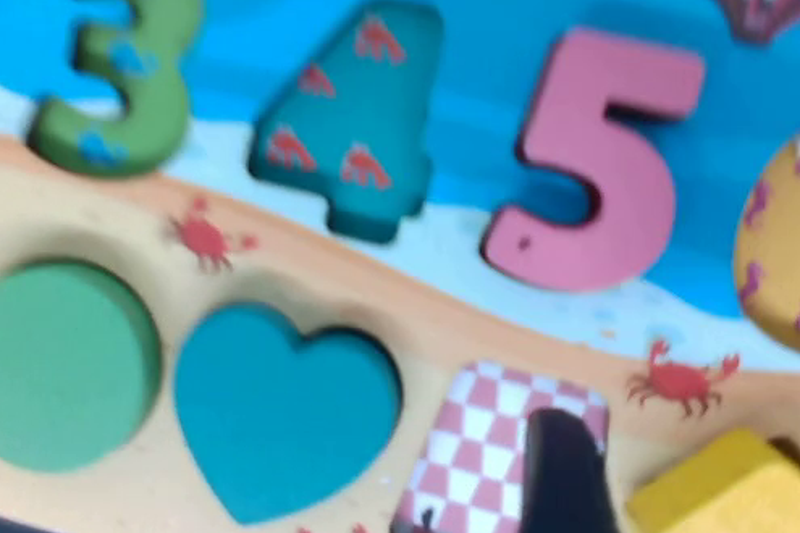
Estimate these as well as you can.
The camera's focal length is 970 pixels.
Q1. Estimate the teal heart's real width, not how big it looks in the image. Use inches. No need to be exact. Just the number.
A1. 1

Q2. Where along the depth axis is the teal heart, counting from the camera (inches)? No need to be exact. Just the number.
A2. 4

